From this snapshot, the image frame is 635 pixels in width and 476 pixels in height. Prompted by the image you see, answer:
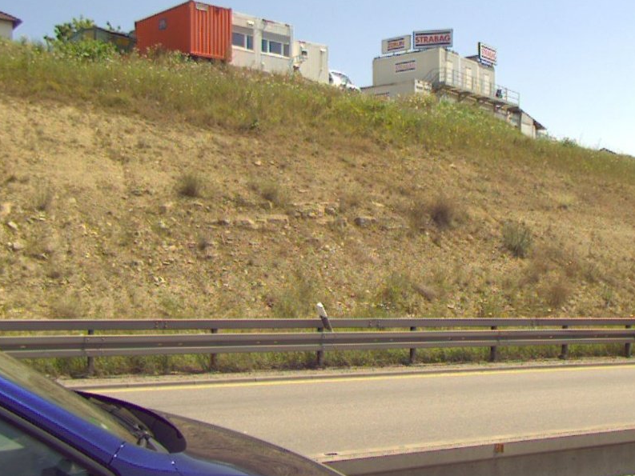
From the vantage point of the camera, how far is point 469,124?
1304 inches

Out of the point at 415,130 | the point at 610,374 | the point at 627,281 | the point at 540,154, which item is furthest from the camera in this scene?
the point at 540,154

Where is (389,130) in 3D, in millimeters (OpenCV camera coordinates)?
(2752, -3894, 29896)

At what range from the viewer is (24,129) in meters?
21.7

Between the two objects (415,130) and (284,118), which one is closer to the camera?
(284,118)

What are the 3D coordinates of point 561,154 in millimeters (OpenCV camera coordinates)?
(10671, -3465, 34301)

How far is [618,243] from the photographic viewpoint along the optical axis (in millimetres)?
27930

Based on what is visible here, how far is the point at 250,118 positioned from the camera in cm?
2660

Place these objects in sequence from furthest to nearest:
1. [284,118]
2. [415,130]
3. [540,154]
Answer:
[540,154], [415,130], [284,118]

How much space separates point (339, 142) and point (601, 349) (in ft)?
42.5

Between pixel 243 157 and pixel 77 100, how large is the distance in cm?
526

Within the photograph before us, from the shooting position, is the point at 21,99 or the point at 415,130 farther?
the point at 415,130

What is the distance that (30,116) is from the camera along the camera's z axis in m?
22.5

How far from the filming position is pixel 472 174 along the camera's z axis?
28965 millimetres

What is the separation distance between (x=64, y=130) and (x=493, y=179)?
15.2 meters

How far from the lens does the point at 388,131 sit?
29.6m

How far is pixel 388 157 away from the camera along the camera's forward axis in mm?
27970

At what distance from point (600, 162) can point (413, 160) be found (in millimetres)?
11037

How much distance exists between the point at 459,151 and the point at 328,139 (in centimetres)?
611

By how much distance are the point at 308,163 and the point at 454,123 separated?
377 inches

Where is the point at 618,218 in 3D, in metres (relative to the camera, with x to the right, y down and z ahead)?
(11.66, -0.75, 30.22)

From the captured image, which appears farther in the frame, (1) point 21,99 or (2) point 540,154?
(2) point 540,154

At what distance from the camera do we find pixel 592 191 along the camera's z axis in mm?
31937
